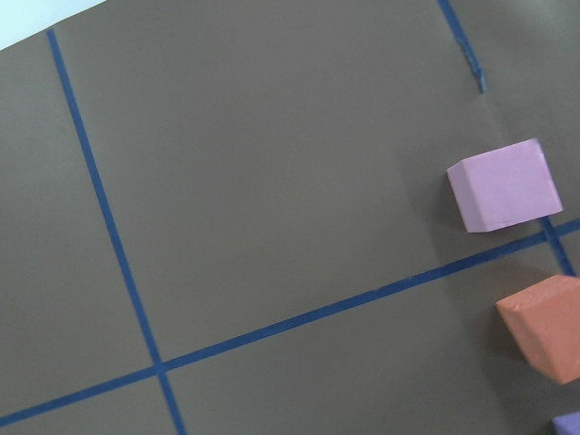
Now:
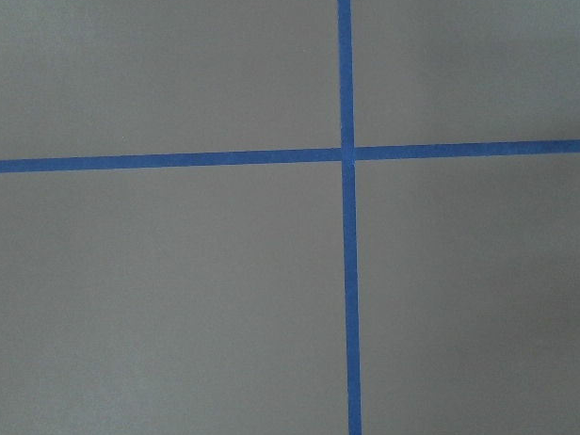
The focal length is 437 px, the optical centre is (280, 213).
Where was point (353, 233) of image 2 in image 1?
[177, 426]
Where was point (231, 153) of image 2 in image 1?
[79, 390]
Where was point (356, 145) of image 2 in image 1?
[160, 360]
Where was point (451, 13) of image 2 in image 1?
[195, 248]
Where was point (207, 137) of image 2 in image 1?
[62, 383]
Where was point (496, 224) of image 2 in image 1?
[274, 390]
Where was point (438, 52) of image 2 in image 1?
[194, 278]
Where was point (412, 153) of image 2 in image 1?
[199, 355]
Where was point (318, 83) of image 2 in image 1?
[122, 324]
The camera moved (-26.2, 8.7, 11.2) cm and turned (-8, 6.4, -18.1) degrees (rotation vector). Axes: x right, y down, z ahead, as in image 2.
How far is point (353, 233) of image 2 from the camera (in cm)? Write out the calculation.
In image 1: (177, 426)
Lens distortion: small
Corrected for the turn = (177, 426) rotated by (8, -6.4, 18.1) degrees = (79, 314)
Disparity in x = 79 - 353 = -274 px
Pixels from centre = 79 - 280 = -201 px
Depth = (focal length * move right - pixels from centre * move ahead) / disparity = (437 * (-26.2) - (-201) * 11.2) / (-274) = (-11449.4 - (-2251.2)) / (-274) = -9198.2 / (-274) = 33.6 cm
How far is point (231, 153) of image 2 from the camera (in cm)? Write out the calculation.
In image 1: (79, 390)
Lens distortion: small
Corrected for the turn = (79, 390) rotated by (8, -6.4, 18.1) degrees = (-12, 253)
Disparity in x = -12 - 231 = -243 px
Pixels from centre = -12 - 280 = -292 px
Depth = (focal length * move right - pixels from centre * move ahead) / disparity = (437 * (-26.2) - (-292) * 11.2) / (-243) = (-11449.4 - (-3270.4)) / (-243) = -8179 / (-243) = 33.7 cm
